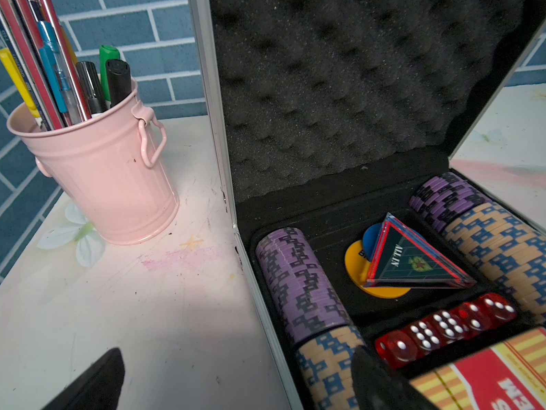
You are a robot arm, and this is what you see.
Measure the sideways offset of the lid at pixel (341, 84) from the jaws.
For the lid at pixel (341, 84): 63 millimetres to the right.
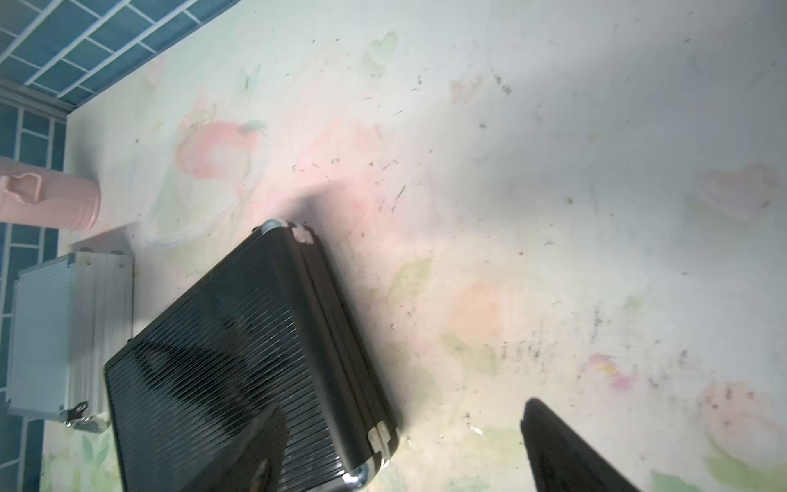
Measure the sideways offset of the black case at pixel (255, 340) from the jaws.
For the black case at pixel (255, 340): 117 millimetres to the left.
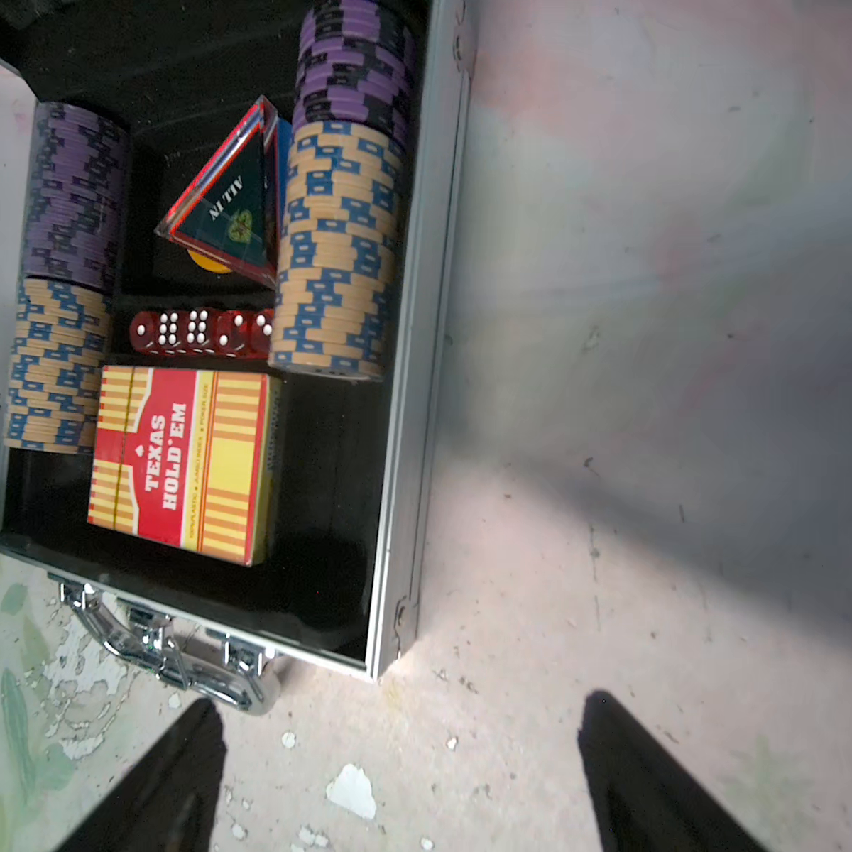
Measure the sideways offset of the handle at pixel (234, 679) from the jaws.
For the handle at pixel (234, 679): 63 millimetres to the left.
